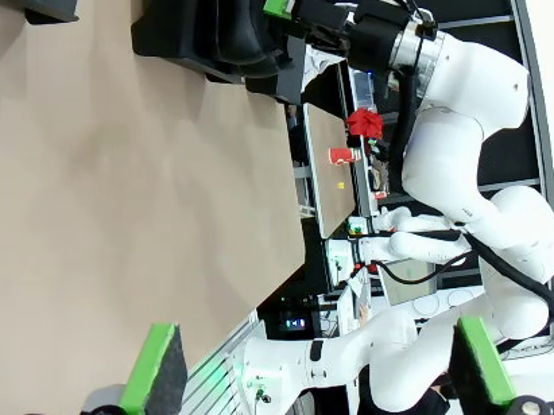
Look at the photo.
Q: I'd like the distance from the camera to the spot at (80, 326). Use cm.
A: Roughly 40.6 centimeters.
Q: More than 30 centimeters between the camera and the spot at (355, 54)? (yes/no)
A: Yes.
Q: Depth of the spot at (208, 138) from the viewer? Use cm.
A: Roughly 74.4 centimeters.
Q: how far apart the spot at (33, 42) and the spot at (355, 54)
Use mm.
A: Roughly 367 millimeters.
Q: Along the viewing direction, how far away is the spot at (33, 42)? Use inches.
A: Roughly 14.9 inches.
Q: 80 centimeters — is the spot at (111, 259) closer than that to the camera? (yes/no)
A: Yes.
